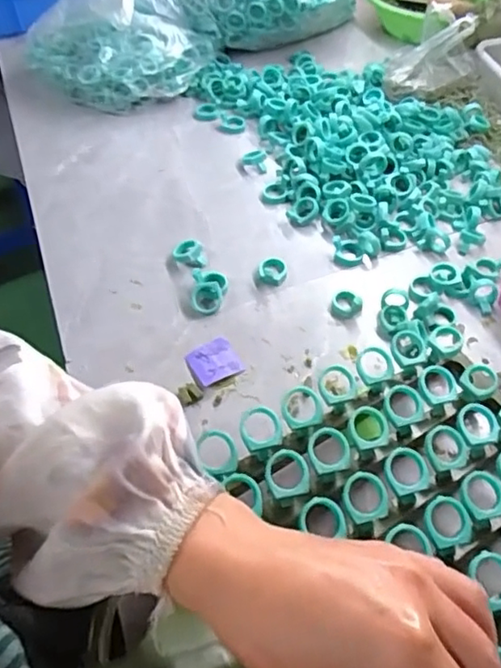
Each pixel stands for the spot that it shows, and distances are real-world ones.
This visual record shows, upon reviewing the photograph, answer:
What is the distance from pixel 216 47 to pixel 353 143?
294 mm

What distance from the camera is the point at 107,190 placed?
642 millimetres

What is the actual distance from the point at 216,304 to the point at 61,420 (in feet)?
0.816

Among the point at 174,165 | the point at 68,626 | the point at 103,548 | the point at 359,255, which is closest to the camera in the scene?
the point at 103,548

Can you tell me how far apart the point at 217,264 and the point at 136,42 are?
36.1 centimetres

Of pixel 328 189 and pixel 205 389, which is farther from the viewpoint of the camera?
pixel 328 189

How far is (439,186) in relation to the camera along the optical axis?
605 millimetres

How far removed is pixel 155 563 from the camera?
27.3cm

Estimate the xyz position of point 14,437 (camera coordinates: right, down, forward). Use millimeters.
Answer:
(-113, 48, 303)

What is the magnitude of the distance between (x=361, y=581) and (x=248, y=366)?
0.818 feet

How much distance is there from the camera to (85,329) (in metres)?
0.522

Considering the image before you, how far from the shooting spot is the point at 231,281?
1.824 feet

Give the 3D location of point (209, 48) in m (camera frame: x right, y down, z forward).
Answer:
(-0.057, -0.392, 0.763)

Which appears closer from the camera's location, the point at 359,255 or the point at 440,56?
the point at 359,255

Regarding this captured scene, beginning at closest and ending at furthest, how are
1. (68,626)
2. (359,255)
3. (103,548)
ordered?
(103,548) → (68,626) → (359,255)

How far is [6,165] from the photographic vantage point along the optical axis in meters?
1.168

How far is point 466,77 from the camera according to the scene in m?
0.691

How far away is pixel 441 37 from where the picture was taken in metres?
0.661

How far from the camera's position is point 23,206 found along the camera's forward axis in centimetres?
160.5

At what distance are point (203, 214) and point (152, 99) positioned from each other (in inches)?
8.82

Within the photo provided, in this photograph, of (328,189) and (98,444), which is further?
(328,189)

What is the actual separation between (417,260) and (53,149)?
0.453 metres

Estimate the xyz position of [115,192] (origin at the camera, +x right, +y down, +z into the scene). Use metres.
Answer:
(-0.148, -0.157, 0.639)
